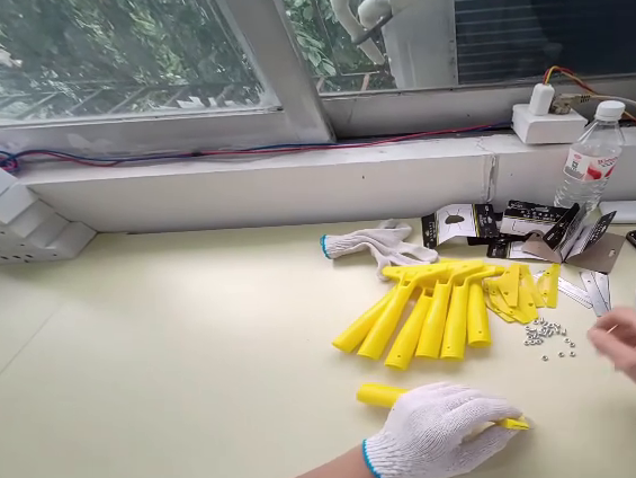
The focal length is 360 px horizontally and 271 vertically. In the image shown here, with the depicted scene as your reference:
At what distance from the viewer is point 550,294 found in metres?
0.409

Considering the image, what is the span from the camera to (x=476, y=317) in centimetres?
40.0

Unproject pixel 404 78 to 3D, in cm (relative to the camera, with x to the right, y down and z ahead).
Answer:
(17.0, -40.0, 74.2)

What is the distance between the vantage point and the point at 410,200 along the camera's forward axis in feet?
1.986

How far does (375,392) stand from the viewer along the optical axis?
1.198 feet

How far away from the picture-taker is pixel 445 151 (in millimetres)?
553

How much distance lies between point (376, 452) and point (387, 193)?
18.79 inches

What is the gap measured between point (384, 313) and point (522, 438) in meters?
0.246

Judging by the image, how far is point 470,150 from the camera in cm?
53.6

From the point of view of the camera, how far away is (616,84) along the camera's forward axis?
52.6 cm

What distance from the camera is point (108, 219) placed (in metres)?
0.791

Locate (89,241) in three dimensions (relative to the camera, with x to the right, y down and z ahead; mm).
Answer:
(-379, 19, 833)

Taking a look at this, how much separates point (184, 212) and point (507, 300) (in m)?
0.573

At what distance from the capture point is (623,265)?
0.407 metres

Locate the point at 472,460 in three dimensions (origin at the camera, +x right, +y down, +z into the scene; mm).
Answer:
(118, 243, 243)
